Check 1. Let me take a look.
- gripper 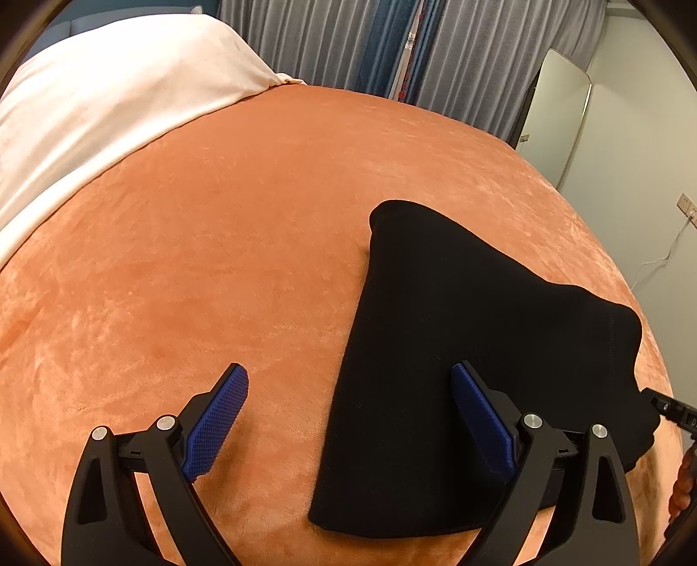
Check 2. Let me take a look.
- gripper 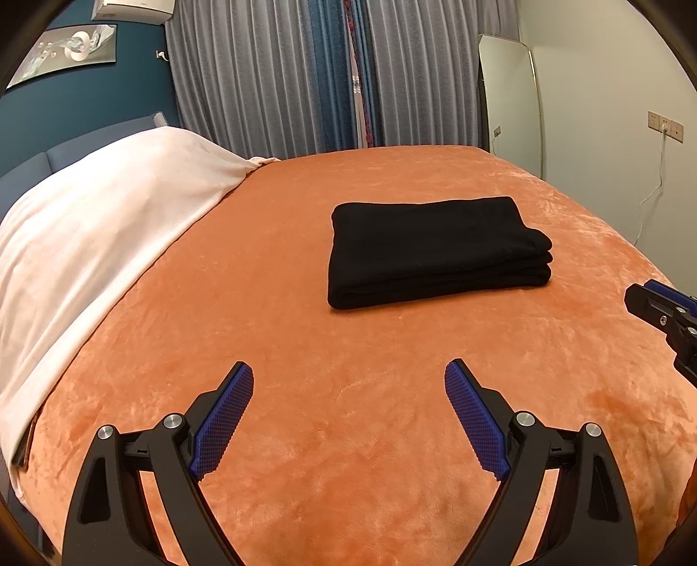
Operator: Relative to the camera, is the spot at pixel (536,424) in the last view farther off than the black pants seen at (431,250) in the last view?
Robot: No.
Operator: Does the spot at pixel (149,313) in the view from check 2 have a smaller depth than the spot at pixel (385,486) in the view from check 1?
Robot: No.
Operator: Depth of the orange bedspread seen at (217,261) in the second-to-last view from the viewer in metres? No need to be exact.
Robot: 0.21
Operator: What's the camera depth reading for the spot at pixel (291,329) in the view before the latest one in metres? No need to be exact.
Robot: 0.18
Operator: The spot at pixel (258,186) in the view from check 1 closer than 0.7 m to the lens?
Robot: Yes.
